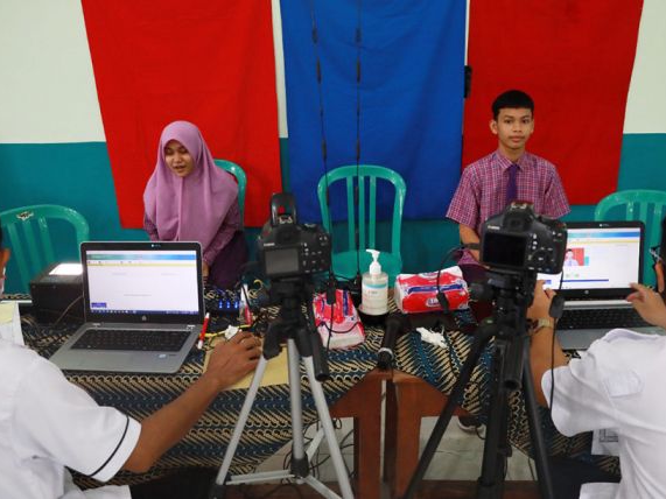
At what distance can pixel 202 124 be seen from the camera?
111 inches

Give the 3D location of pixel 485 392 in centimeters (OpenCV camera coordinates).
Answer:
(40, 38, 132)

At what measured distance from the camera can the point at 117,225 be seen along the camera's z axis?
3.16 meters

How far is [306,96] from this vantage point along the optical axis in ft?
8.99

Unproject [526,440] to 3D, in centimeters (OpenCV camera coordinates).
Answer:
(53, 52, 136)

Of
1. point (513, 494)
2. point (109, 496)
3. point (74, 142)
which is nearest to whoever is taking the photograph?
point (109, 496)

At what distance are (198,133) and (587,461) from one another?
2.05 meters

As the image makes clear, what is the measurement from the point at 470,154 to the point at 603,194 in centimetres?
86

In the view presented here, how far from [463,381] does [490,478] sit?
8.7 inches

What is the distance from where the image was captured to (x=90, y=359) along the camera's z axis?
54.8 inches

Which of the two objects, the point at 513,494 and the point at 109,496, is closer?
the point at 109,496

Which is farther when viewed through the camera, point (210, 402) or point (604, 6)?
point (604, 6)

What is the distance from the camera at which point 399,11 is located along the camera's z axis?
8.38ft

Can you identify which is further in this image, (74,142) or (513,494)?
(74,142)

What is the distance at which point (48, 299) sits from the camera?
5.12 feet

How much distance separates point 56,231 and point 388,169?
83.6 inches

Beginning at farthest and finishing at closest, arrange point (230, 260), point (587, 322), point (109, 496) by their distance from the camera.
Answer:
point (230, 260), point (587, 322), point (109, 496)

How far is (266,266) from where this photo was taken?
3.52 feet

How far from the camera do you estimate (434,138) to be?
2786mm

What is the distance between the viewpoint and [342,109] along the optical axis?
8.98 ft

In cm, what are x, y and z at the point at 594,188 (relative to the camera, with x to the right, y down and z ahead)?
(155, -36, 294)

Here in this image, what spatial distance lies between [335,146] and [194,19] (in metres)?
0.99

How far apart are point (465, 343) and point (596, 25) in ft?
7.07
